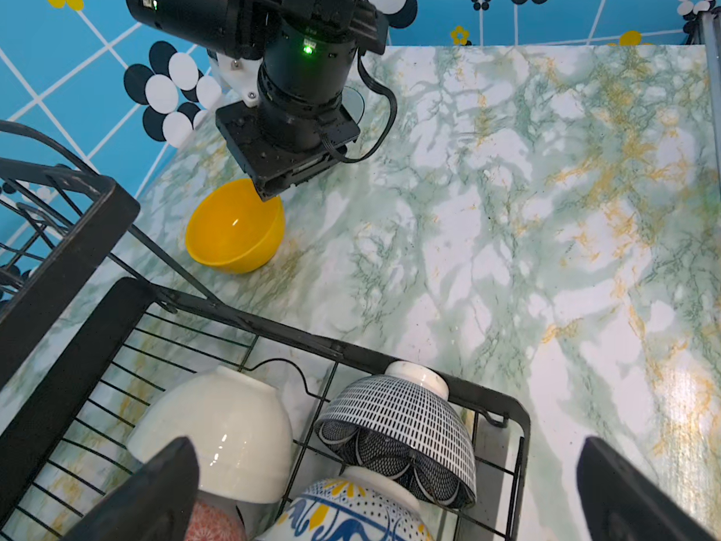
Between the cream-white bowl near (222, 408) and the black-and-white patterned bowl near (393, 427), the closer to the fingers is the black-and-white patterned bowl.
